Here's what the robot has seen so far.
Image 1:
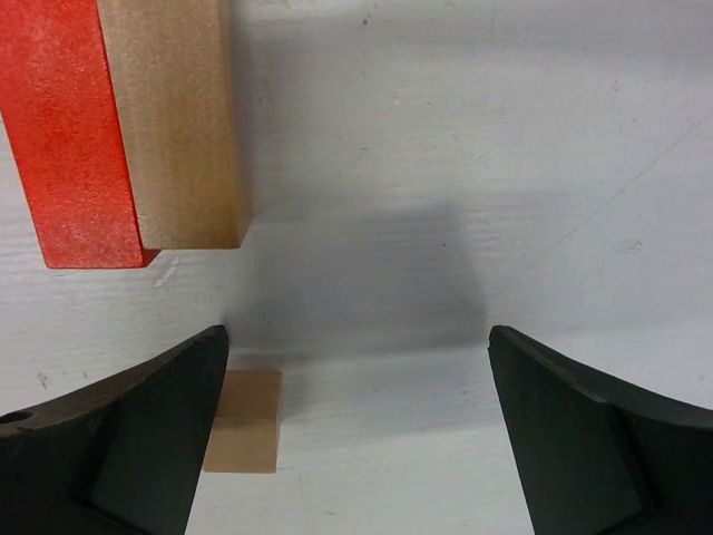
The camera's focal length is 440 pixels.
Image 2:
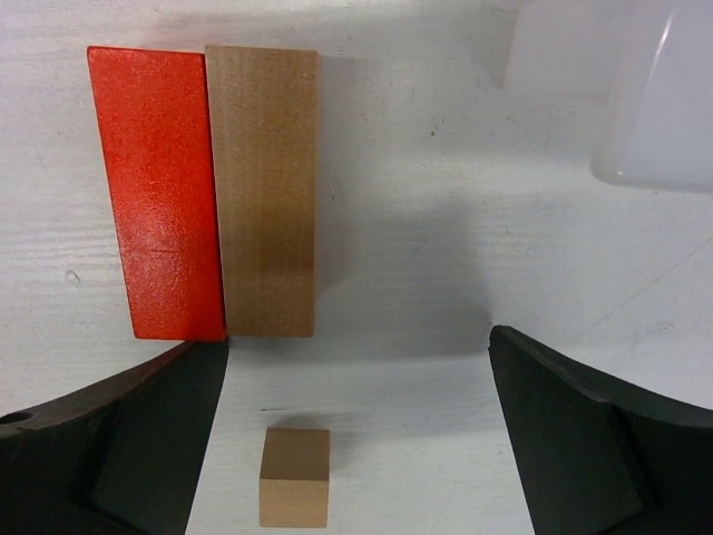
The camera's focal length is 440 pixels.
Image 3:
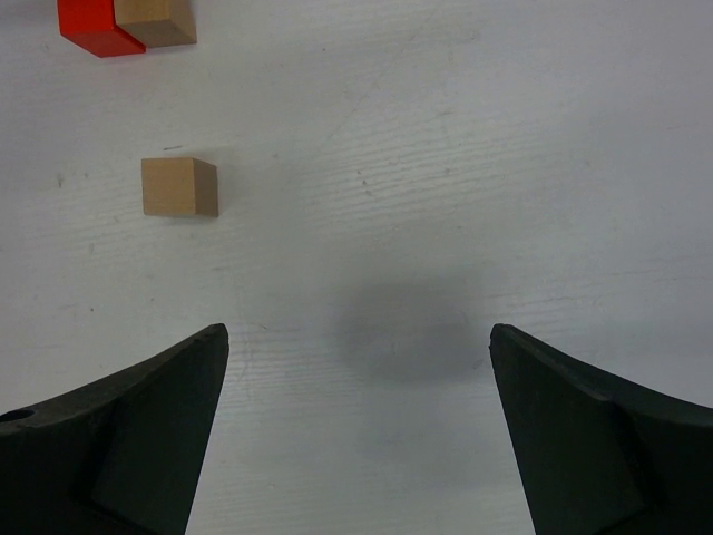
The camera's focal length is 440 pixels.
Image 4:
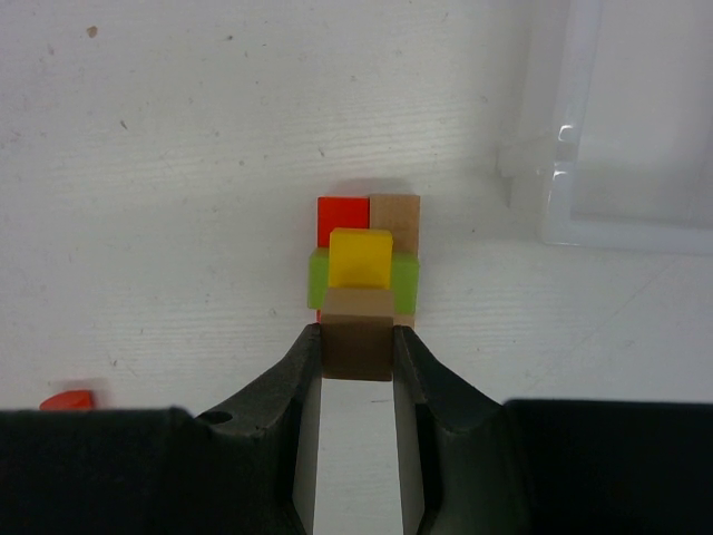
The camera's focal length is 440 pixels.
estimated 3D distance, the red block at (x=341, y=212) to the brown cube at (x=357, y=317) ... 8.8 cm
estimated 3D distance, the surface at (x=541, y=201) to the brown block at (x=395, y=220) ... 7.5 cm
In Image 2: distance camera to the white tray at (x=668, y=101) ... 5.2 cm
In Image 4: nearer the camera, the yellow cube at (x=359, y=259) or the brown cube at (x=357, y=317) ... the brown cube
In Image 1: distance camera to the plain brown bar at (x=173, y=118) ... 9.8 cm
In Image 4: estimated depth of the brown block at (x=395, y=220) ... 21.8 cm
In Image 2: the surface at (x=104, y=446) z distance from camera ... 7.7 cm
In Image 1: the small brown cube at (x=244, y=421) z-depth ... 13.9 cm
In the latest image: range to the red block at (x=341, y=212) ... 21.7 cm
